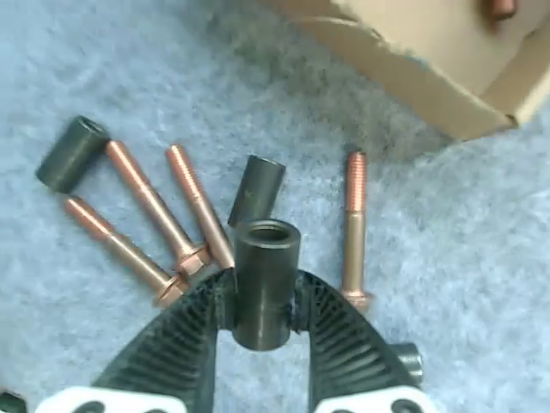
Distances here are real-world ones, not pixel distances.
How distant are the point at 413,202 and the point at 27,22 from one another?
21.0cm

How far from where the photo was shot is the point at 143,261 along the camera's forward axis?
0.610 feet

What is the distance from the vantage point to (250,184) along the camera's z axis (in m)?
0.17

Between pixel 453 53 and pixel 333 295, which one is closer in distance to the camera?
pixel 333 295

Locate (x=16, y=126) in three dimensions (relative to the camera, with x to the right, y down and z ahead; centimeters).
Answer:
(-13.6, -4.0, 19.7)

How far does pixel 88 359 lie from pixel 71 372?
0.01m

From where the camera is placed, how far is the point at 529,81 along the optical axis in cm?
13.7

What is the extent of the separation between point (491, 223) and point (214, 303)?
13.9cm

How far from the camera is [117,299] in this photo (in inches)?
7.73

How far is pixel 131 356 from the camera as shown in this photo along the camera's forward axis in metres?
0.08

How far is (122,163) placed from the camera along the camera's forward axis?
18.5 cm

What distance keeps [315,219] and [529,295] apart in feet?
0.35

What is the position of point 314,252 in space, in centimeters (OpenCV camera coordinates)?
(1.4, 2.2, 18.9)

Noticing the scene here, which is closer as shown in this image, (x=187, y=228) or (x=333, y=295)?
(x=333, y=295)

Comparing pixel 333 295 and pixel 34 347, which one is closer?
pixel 333 295

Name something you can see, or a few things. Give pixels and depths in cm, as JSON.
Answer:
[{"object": "black sleeve", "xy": [262, 246], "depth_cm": 10.5}]

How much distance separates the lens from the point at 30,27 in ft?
0.63

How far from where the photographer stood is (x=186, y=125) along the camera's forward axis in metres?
0.19
